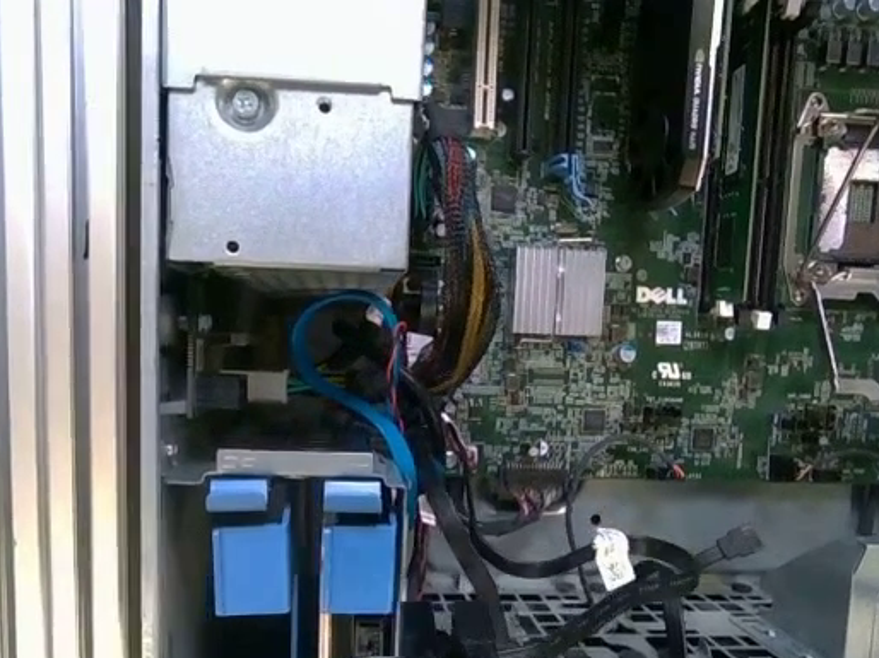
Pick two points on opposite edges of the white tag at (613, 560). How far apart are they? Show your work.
True size ~ 2.0 cm
Edge pixels: (607, 528), (619, 587)
Size in pixels = sqrt((619 - 607)**2 + (587 - 528)**2) = 60 px
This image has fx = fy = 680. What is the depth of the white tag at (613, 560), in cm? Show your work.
Distance = focal length * true size / size in pixels = 680 * 2.0 / 60 = 22.7 cm
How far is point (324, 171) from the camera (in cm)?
17.4
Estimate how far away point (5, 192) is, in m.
0.324
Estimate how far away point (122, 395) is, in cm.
34.0
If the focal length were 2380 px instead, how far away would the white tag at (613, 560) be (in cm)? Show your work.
Distance = focal length * true size / size in pixels = 2380 * 2.0 / 60 = 79.3 cm
